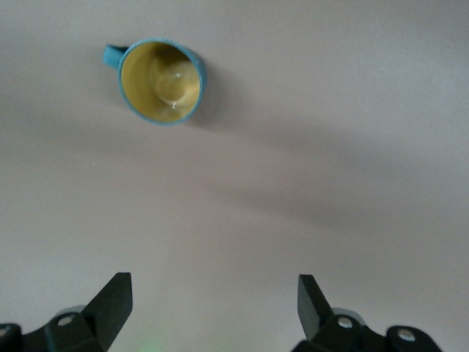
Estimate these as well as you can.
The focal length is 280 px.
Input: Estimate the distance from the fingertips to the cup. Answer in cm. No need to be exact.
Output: 29
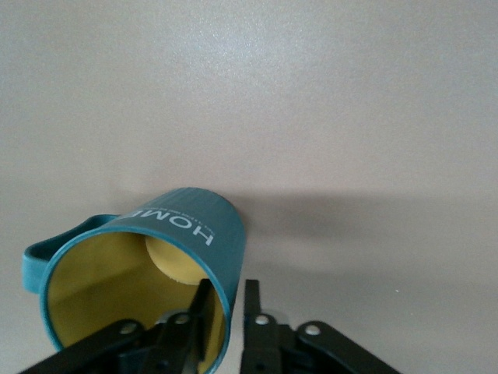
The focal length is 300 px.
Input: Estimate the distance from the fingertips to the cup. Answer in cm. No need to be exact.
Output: 8
